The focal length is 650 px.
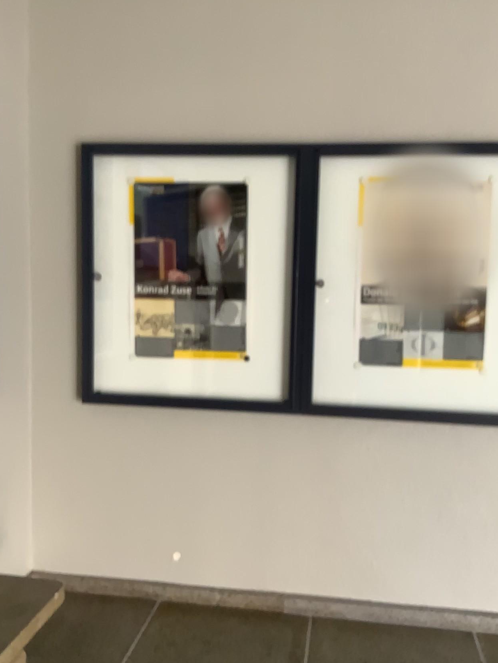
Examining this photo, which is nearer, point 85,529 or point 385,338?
point 385,338

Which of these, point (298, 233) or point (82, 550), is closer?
point (298, 233)

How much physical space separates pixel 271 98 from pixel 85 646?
2.30 m

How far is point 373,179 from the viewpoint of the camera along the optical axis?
2.64 metres

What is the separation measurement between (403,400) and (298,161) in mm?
1079

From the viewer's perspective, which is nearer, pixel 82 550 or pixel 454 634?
pixel 454 634

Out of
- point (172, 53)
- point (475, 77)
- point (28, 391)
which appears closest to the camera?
point (475, 77)

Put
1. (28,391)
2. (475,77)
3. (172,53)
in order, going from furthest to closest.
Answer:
(28,391) → (172,53) → (475,77)

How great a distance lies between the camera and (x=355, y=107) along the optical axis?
2628 millimetres

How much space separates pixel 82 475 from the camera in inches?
116

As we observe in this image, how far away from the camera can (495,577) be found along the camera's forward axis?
8.89 feet

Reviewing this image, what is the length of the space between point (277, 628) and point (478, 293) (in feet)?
5.23

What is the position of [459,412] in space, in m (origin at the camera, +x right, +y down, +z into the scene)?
(0.87, 0.34, 2.67)

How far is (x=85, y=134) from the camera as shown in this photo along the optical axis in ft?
9.22

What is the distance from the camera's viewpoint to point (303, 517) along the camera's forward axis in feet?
9.23

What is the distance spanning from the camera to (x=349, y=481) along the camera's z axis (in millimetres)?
2773

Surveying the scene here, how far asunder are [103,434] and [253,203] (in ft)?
4.00

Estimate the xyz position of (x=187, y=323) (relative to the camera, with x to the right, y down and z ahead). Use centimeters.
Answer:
(-27, -4, 282)

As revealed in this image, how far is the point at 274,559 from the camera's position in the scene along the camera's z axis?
112 inches

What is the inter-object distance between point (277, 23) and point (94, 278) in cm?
130

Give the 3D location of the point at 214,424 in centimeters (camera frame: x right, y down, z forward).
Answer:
(-15, 41, 284)

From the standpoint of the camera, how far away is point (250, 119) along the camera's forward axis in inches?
106

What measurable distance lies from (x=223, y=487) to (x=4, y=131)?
177cm
